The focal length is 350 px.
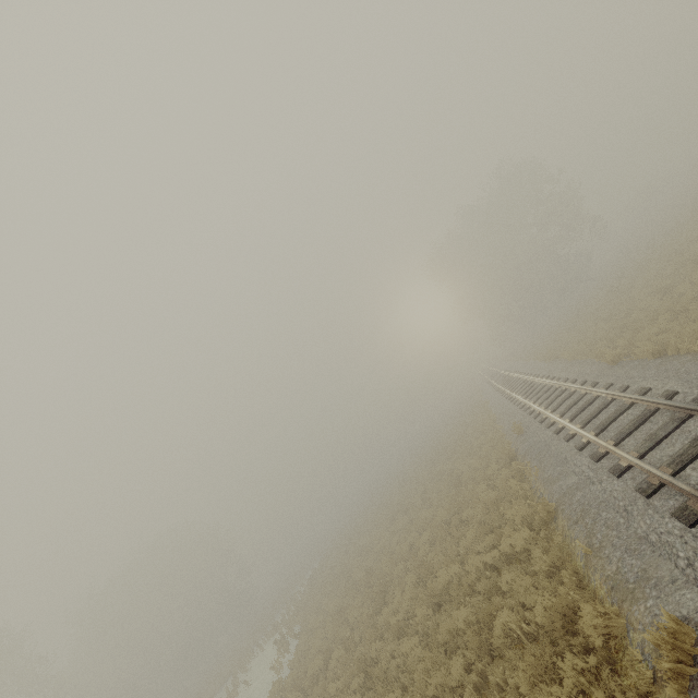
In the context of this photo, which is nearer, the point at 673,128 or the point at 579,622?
the point at 579,622

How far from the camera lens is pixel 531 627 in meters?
6.81

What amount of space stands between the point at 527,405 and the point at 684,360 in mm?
9556

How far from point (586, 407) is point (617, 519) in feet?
19.9

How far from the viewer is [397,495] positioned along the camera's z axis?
3133 cm

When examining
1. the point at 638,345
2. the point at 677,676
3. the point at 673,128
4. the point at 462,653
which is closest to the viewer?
the point at 677,676

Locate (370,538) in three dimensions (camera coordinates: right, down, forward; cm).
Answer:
(154, 1371, 2528)

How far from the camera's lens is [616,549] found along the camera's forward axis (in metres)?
6.27

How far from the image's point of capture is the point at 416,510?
20766 millimetres

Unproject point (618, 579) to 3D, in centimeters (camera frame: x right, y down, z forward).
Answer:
(447, 382, 578)

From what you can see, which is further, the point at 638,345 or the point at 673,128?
the point at 673,128

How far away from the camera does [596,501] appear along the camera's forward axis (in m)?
7.82

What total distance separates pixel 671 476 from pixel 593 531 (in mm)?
1993

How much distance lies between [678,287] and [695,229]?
10699 mm

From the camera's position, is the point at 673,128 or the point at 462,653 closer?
the point at 462,653

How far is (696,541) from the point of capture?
196 inches

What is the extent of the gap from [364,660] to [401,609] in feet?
6.32

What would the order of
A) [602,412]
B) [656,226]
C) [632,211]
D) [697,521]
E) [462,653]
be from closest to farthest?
[697,521] → [462,653] → [602,412] → [656,226] → [632,211]
